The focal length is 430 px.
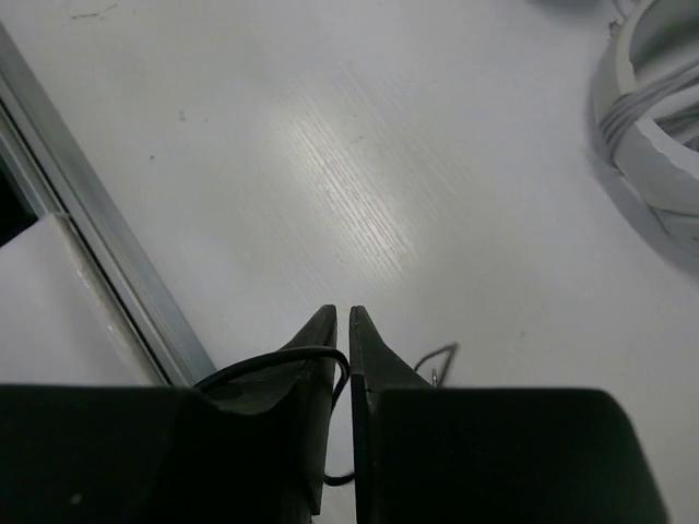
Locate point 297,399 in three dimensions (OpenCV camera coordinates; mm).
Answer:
(-10, 23, 69)

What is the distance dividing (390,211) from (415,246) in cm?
3.2

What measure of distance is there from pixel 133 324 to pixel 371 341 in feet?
0.932

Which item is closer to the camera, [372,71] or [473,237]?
[473,237]

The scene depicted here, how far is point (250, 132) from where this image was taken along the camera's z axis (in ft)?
1.085

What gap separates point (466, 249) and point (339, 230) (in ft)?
0.306

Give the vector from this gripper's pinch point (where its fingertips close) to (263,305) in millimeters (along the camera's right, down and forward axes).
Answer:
(-64, 15, 166)

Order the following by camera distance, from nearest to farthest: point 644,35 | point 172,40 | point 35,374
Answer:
point 644,35, point 35,374, point 172,40

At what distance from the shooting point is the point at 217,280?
32.1 cm

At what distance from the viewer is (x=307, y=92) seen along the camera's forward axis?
0.330m

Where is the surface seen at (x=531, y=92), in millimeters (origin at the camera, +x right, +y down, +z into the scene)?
(128, -124, 316)

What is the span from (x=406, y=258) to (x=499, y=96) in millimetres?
140

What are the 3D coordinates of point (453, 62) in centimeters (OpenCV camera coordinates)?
(7.2, -14.9, 32.4)

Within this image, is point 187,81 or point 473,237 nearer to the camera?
point 473,237

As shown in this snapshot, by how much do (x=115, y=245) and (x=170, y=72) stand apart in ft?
0.475

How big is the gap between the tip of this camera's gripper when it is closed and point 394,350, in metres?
0.165

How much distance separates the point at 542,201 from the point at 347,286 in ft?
0.501

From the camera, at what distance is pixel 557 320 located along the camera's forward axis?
0.297 meters

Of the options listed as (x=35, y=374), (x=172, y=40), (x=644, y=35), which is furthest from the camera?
(x=172, y=40)

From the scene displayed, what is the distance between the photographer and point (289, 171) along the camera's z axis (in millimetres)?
325

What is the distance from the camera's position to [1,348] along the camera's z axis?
12.72 inches

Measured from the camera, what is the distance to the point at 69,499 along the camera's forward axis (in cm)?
2.8

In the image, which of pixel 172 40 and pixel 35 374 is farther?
pixel 172 40

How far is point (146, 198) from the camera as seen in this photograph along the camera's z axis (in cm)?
33.3

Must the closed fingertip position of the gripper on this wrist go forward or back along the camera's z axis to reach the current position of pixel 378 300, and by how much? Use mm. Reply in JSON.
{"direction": "forward", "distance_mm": 159}

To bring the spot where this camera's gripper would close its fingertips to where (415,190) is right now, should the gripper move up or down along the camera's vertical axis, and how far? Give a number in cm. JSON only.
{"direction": "up", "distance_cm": 6.9}

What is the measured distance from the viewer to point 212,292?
1.050 ft
